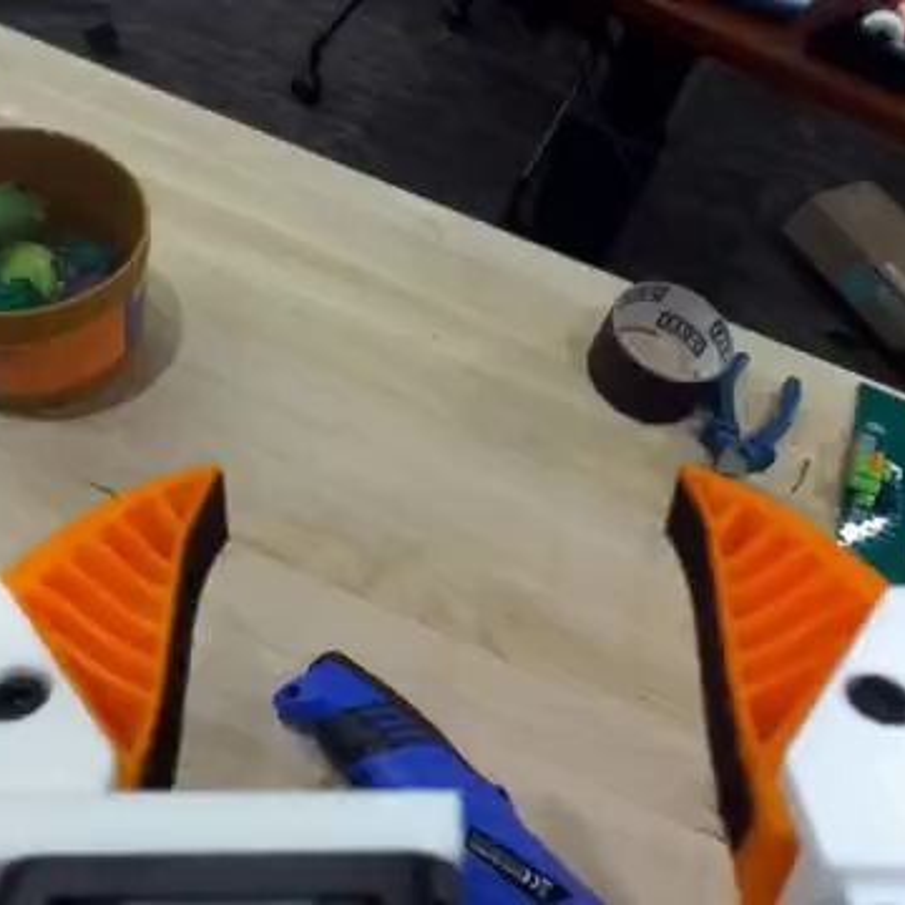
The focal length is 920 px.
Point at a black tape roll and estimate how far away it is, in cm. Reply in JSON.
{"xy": [659, 353], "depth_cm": 58.9}
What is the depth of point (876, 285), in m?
1.726
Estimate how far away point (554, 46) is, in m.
2.234
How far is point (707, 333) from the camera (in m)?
0.607
